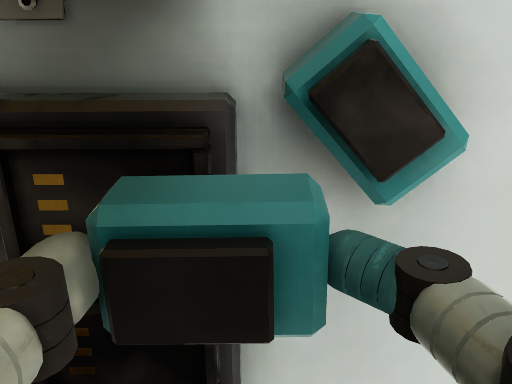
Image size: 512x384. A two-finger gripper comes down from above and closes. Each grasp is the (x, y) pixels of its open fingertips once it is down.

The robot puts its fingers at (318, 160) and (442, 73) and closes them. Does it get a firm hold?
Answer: Yes

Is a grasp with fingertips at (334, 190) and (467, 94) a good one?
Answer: Yes

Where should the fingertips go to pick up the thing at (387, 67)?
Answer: [[312, 159], [438, 58]]

